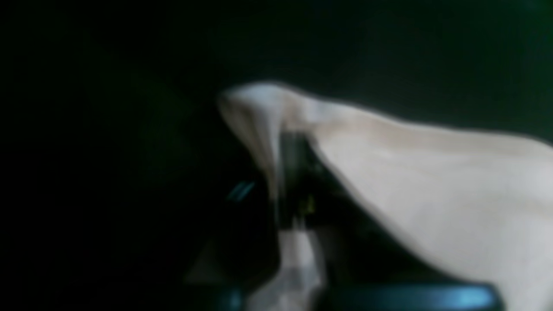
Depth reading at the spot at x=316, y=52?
13.1 cm
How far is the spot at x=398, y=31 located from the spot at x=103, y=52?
15.8 cm
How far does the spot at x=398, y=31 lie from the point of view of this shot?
14.3 cm
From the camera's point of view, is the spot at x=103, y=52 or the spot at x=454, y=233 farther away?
the spot at x=454, y=233
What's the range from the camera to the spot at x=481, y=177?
15.0 cm
